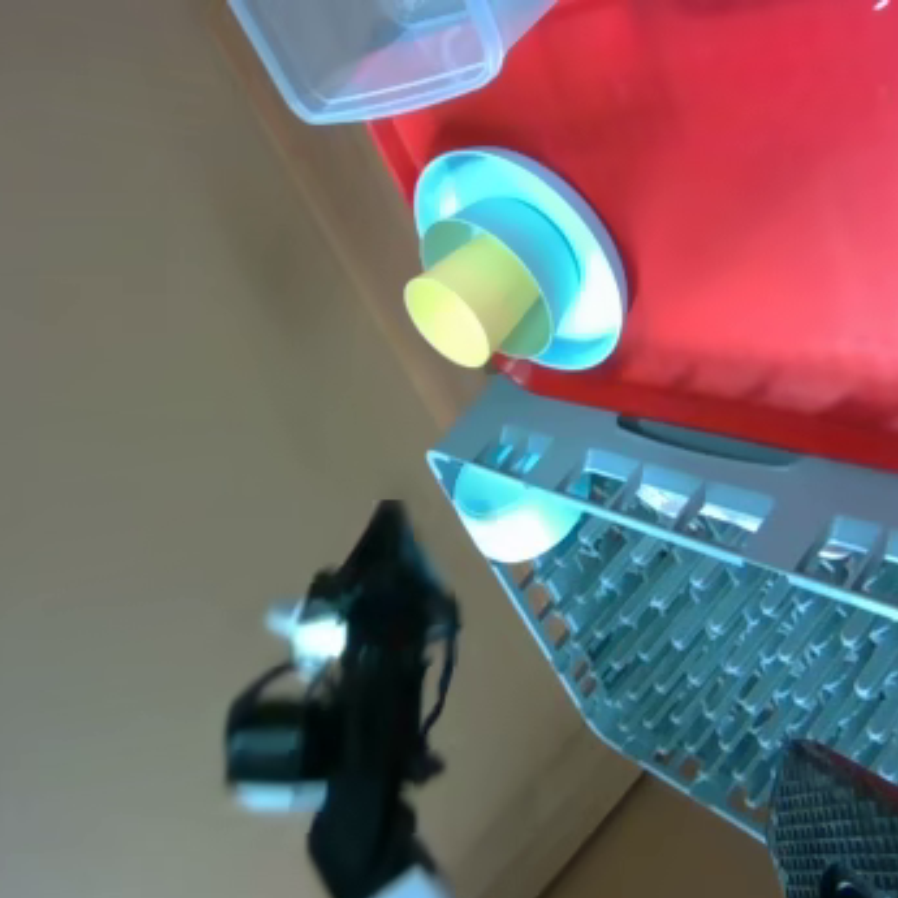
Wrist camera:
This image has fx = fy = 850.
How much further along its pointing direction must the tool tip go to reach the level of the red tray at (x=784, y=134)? 14.1 inches
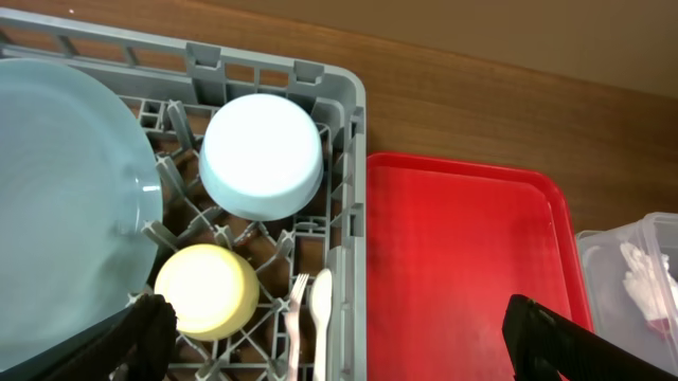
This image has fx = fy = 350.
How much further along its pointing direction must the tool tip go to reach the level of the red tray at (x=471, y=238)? 10.8 inches
